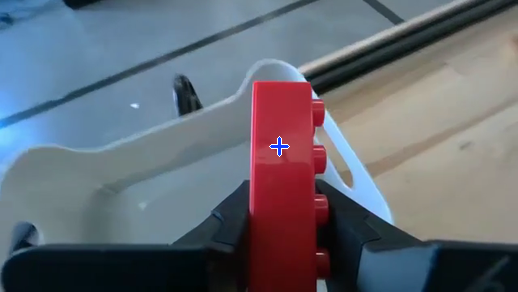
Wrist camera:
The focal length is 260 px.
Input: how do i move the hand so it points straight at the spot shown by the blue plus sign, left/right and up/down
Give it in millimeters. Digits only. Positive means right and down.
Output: [-4, -28]
